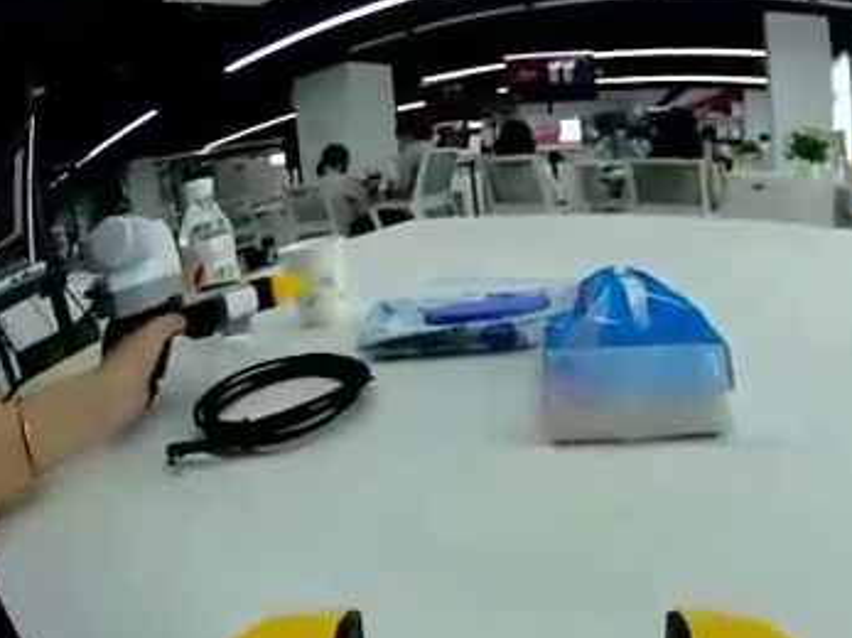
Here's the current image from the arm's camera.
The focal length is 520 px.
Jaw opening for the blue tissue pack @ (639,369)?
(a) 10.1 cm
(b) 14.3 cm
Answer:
a
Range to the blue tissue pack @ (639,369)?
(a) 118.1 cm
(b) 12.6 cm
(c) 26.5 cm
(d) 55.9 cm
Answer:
c
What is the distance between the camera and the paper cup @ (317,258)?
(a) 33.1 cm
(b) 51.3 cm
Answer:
b
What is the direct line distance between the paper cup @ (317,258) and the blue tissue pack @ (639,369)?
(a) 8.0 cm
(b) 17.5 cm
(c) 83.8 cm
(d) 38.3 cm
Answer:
d
